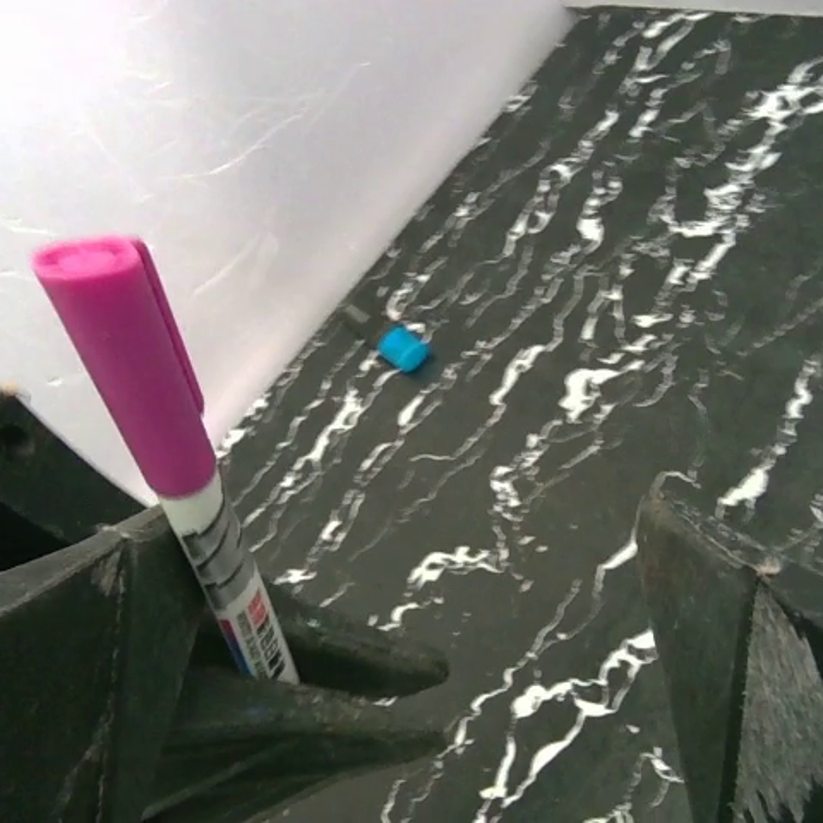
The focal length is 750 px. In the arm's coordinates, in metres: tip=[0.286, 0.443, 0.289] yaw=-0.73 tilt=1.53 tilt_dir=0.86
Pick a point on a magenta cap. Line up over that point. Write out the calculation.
Magenta cap: at (95, 273)
Where the gripper would land: (713, 765)
Error right in the image: about 0.004 m
Error up in the image: about -0.012 m (measured in the arm's xy plane; from this camera angle, the point appears above the landing spot)
Image right, in the arm's axes = (cos(yaw), sin(yaw)) = (cos(-0.73), sin(-0.73)) = (0.745, -0.667)
Image up, in the arm's axes = (-sin(yaw), cos(yaw)) = (0.667, 0.745)
Move = error right * image right + error up * image up = 0.004 * (0.745, -0.667) + (-0.012) * (0.667, 0.745) = (-0.005, -0.012) m
New position = tip + move = (0.286, 0.443) + (-0.005, -0.012) = (0.281, 0.431) m
Length of the move = sqrt((-0.005)^2 + (-0.012)^2) = 0.013 m
Lined up to begin with (within 0.02 m)? 0.013 < 0.02, so yes
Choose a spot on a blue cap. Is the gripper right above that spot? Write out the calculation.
Blue cap: at (403, 347)
Where the gripper would land: (713, 765)
Error right in the image: about -0.157 m
Error up in the image: about 0.302 m
Image right, in the arm's axes = (cos(yaw), sin(yaw)) = (cos(-0.73), sin(-0.73)) = (0.745, -0.667)
Image up, in the arm's axes = (-sin(yaw), cos(yaw)) = (0.667, 0.745)
Move = error right * image right + error up * image up = -0.157 * (0.745, -0.667) + 0.302 * (0.667, 0.745) = (0.084, 0.330) m
New position = tip + move = (0.286, 0.443) + (0.084, 0.330) = (0.370, 0.773) m
Length of the move = sqrt(0.084^2 + 0.330^2) = 0.341 m
Lined up (within 0.02 m)? 0.341 >= 0.02, so no
